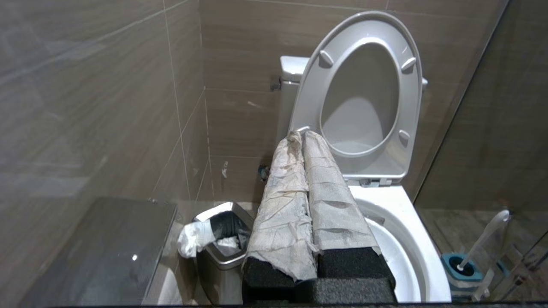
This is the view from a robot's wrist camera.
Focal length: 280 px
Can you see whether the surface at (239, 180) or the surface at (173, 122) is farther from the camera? The surface at (239, 180).
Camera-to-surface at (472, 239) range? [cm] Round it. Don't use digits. One hundred twenty-six centimetres.
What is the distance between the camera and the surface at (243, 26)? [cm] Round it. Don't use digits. Ninety-five centimetres.
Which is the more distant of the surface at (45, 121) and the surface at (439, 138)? The surface at (439, 138).
